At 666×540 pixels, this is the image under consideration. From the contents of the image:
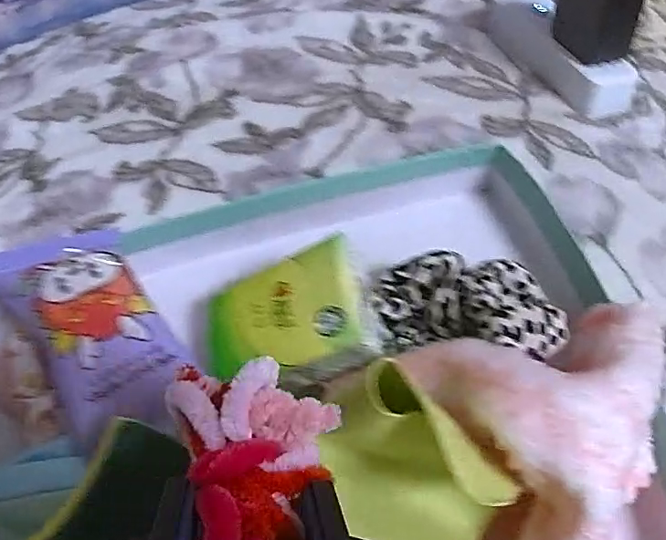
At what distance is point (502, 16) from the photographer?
36.5 centimetres

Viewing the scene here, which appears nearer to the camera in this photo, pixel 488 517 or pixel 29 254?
pixel 488 517

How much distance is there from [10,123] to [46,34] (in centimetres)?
15.9

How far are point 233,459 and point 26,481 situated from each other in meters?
0.102

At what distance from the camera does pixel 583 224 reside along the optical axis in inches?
10.95

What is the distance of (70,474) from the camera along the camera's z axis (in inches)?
6.45

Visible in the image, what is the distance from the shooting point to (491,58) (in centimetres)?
36.6

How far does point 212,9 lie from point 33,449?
0.380 meters

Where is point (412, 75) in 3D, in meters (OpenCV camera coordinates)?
(0.055, -0.129, 0.354)

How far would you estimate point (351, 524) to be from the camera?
16.4cm

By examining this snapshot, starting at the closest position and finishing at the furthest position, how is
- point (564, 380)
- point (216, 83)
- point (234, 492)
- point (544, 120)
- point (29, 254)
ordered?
point (234, 492) → point (564, 380) → point (29, 254) → point (544, 120) → point (216, 83)

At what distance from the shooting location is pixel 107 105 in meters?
0.354

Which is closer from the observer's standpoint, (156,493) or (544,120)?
(156,493)

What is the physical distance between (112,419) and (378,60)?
0.963ft

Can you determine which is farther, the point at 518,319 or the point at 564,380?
the point at 518,319

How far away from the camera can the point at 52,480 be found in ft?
0.532

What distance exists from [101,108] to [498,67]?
0.271 metres

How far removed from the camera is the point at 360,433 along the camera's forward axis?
16.7 centimetres

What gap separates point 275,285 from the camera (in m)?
0.212

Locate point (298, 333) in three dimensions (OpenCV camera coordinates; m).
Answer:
(-0.012, 0.022, 0.197)

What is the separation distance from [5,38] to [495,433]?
0.522 metres

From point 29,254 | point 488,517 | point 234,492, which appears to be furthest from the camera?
point 29,254

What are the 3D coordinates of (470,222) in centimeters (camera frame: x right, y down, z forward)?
(6.9, -2.5, 27.7)
